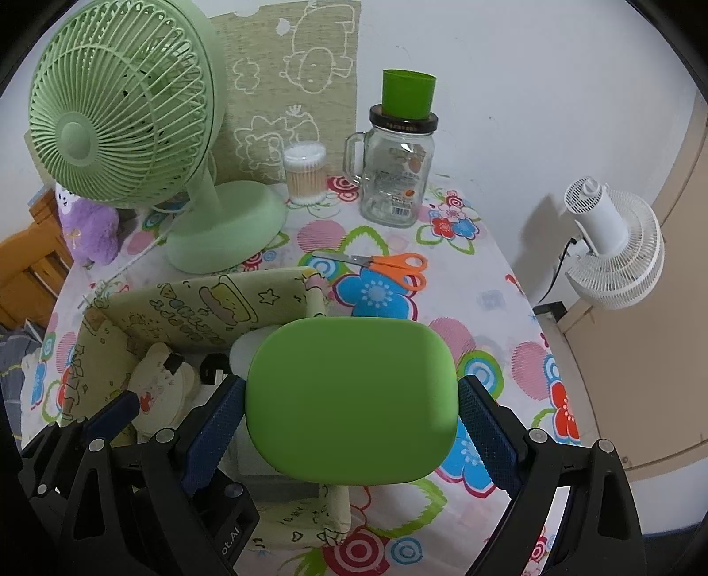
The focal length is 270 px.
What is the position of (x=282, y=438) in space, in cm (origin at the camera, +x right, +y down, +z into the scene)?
(-2.8, 5.4, 9.7)

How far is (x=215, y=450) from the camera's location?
3.01 inches

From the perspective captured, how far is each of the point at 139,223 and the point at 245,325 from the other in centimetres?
36.2

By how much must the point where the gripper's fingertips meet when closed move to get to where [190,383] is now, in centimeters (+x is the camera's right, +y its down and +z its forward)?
(-12.2, 2.3, 4.3)

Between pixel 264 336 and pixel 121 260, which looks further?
pixel 121 260

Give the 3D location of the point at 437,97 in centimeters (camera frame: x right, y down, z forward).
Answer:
(12.9, -30.9, 30.9)

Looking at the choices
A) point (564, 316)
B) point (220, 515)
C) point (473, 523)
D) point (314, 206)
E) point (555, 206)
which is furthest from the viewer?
point (564, 316)

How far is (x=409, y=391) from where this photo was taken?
4.11 inches

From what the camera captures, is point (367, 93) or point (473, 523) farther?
point (367, 93)

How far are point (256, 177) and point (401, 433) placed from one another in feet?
1.365

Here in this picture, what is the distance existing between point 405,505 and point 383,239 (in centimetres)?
27.7

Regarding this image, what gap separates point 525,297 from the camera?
0.902ft

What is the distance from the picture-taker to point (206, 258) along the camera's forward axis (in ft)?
0.936

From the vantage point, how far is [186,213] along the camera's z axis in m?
0.307

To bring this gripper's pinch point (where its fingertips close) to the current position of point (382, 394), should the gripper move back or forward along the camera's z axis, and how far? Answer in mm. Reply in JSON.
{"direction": "back", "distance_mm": 25}

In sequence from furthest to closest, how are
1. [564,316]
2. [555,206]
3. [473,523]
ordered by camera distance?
[564,316]
[555,206]
[473,523]

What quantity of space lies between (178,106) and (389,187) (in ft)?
0.735

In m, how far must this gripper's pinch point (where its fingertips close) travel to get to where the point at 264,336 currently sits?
0.086

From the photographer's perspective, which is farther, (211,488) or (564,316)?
(564,316)

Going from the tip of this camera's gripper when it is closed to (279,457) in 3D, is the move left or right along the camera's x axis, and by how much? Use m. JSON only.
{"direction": "left", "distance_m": 0.030}

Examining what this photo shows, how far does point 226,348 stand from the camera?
0.694 feet

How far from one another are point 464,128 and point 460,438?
0.444 metres

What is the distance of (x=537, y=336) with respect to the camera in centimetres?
24.7

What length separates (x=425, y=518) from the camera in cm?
15.7

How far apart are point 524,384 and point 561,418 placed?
6.0 cm

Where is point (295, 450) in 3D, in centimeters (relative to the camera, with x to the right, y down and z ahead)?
(-2.2, 5.8, 9.6)

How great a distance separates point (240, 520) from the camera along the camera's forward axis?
0.068 meters
